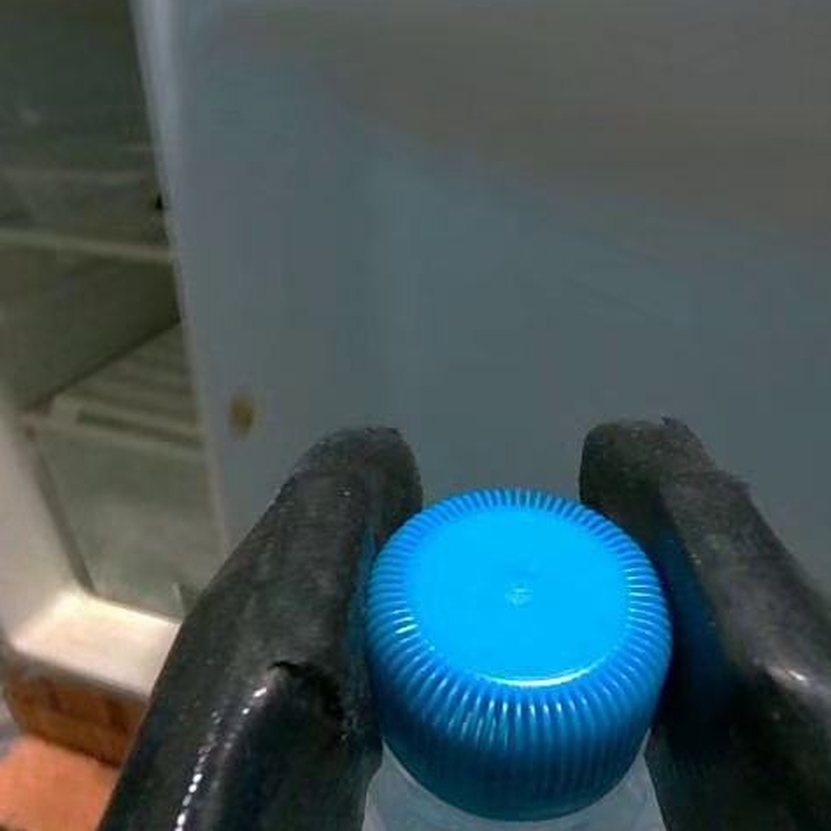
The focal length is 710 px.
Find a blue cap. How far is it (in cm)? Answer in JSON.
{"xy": [521, 628], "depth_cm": 6.5}
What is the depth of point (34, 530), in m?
0.72
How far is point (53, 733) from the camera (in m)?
0.82
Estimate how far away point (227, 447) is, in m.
0.28
